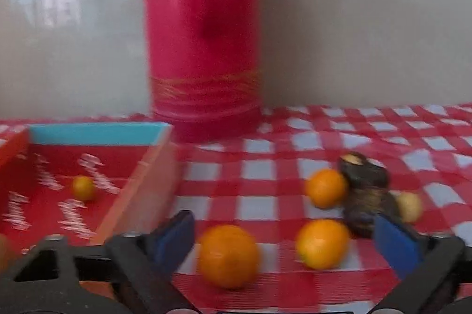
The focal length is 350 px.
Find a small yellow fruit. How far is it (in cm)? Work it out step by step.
Location: (323, 241)
Edges: (295, 244), (348, 244)
Size in pixels = 348 - 295 = 53 px
Physical size: about 3.2 cm
Depth = focal length * physical size / size in pixels = 350 * 3.2 / 53 = 21.1 cm
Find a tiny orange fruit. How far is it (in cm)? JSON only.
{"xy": [229, 251], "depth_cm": 18.5}
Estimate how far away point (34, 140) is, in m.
0.29
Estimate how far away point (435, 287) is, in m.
0.07
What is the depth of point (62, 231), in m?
0.23
